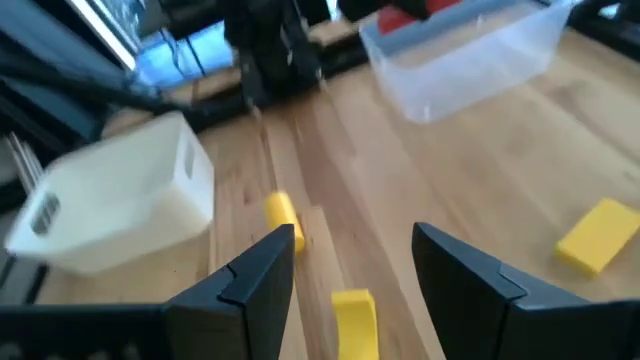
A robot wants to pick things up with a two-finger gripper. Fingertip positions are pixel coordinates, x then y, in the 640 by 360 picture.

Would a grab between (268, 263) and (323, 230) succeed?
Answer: No

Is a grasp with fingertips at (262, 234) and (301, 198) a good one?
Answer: Yes

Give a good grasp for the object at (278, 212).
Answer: [[263, 225], [305, 207]]

